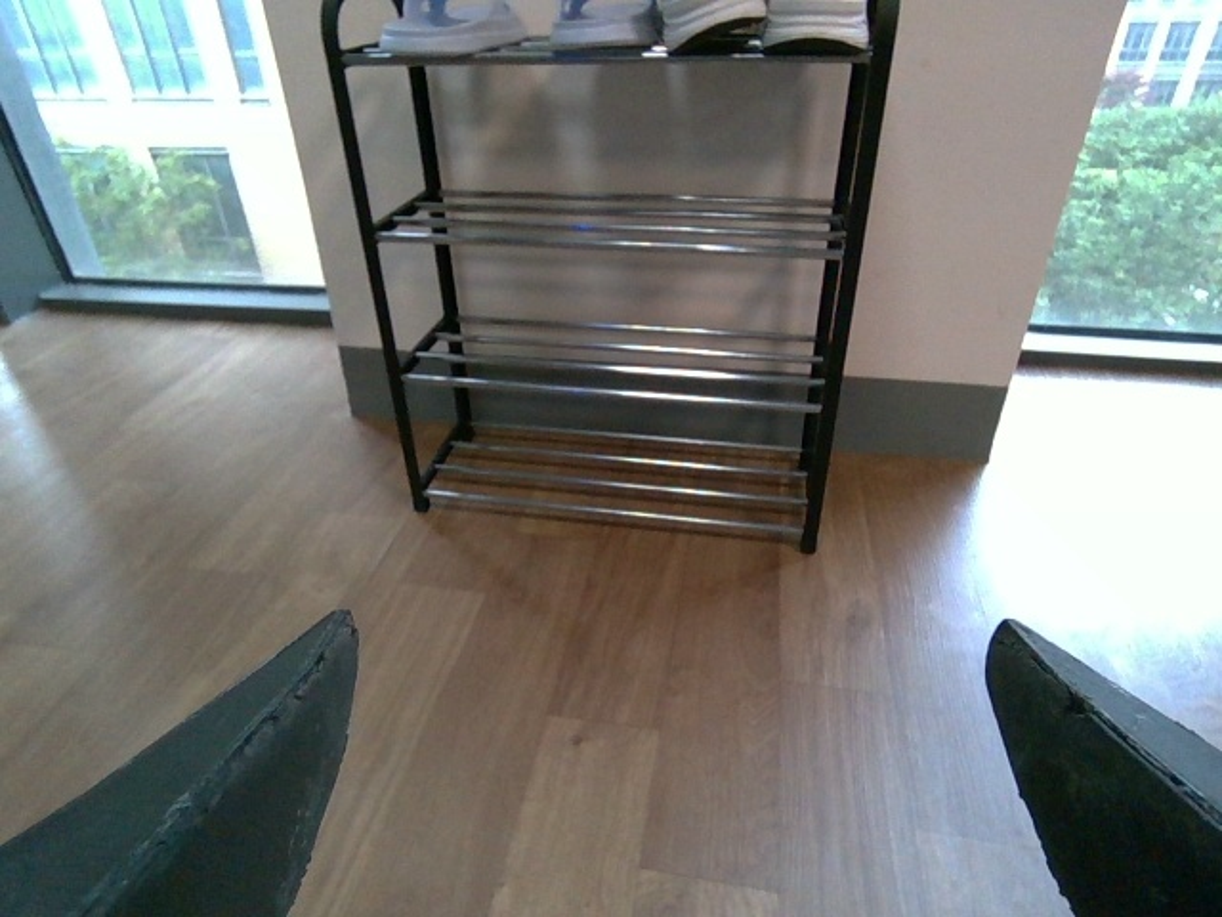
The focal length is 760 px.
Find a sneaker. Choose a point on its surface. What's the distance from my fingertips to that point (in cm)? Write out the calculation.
Where the fingertips would meet: at (671, 638), depth ≈ 10.0 cm
Sneaker: at (461, 29), depth ≈ 68.9 cm
Forward = object depth − fingertip depth = 68.9 − 10.0 = 58.9 cm
Right of the fingertips ≈ -14.5 cm
Down from the fingertips ≈ -42.3 cm
Straight-line distance = √(forward² + right² + down²) = √(58.9² + (-14.5)² + (-42.3)²) = 74.0 cm
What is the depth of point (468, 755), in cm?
70.9
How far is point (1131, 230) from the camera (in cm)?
112.5
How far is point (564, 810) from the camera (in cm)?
66.1
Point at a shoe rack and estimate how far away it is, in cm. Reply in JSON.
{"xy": [499, 453], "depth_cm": 110.2}
